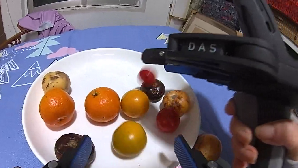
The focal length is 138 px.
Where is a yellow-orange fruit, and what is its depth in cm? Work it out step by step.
Position in the image: (129, 138)
Opposite edges: (117, 127), (140, 152)
Size in the image = sqrt((140 - 117)^2 + (152 - 127)^2) = 34 px
True size ≈ 3.5 cm
Distance = focal length * true size / size in the image = 138 * 3.5 / 34 = 14.2 cm
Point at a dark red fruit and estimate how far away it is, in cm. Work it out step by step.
Position in the image: (168, 120)
Opposite edges: (168, 107), (168, 132)
Size in the image = 132 - 107 = 25 px
True size ≈ 3.2 cm
Distance = focal length * true size / size in the image = 138 * 3.2 / 25 = 17.7 cm
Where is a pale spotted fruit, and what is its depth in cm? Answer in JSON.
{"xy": [55, 81], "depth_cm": 17.0}
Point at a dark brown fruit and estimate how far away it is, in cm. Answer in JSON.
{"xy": [67, 144], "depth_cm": 12.2}
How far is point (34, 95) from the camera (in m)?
0.165
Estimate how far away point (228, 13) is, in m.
0.879
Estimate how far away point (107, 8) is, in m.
1.033
